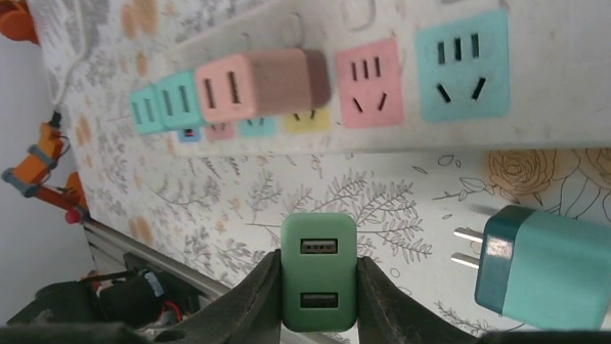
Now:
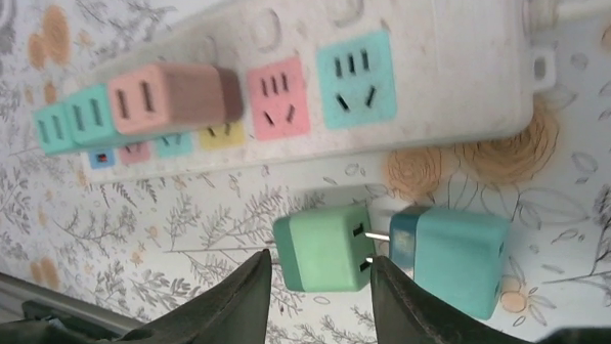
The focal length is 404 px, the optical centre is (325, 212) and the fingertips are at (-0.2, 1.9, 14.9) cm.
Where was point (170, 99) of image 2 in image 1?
[256, 91]
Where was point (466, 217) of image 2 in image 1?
[579, 231]
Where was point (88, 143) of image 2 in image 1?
[177, 127]
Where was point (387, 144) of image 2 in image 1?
[494, 145]
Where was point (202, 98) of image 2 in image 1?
[288, 87]
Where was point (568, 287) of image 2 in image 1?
out of view
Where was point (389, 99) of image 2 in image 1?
[501, 93]
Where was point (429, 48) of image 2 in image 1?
[560, 34]
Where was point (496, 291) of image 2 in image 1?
[606, 310]
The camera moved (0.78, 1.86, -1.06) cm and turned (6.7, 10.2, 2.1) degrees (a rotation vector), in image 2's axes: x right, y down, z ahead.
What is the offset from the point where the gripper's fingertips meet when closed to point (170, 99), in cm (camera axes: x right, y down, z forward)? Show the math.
Match in image 1: (256, 91)
Lens distortion: small
With the camera's turn undone = (256, 91) rotated by (-6.7, -10.2, -2.1) degrees = (178, 141)
Shift in y = 141 - 99 = 42 px
Pixels from centre = 141 - 212 = -71 px
Depth = (focal length * move down - pixels from centre * move ahead) / shift = (404 * 1.86 - (-71) * (-1.06)) / 42 = (751.44 - 75.26) / 42 = 676.18 / 42 = 16.1 cm
Right of the camera = (x - centre x) * depth / focal length = (170 - 325) * 16.1 / 404 = -6.2 cm
Down from the camera = (y - centre y) * depth / focal length = (99 - 212) * 16.1 / 404 = -4.5 cm
Offset = (right, down, depth) - fingertips = (-6.2, -4.5, 16.1) - (-0.2, 1.9, 14.9) = (-6.0, -6.4, 1.2) cm
Between the fingers? no
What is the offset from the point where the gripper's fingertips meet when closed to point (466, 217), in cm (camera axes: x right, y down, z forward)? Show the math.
Match in image 1: (579, 231)
Lens distortion: small
With the camera's turn undone = (579, 231) rotated by (-6.7, -10.2, -2.1) degrees = (491, 268)
Shift in y = 268 - 217 = 51 px
Pixels from centre = 268 - 212 = 56 px
Depth = (focal length * move down - pixels from centre * move ahead) / shift = (404 * 1.86 - 56 * (-1.06)) / 51 = (751.44 - (-59.36)) / 51 = 810.8 / 51 = 15.9 cm
Right of the camera = (x - centre x) * depth / focal length = (466 - 325) * 15.9 / 404 = 5.5 cm
Down from the camera = (y - centre y) * depth / focal length = (217 - 212) * 15.9 / 404 = 0.2 cm
Offset = (right, down, depth) - fingertips = (5.5, 0.2, 15.9) - (-0.2, 1.9, 14.9) = (5.7, -1.7, 1.0) cm
Between the fingers? no
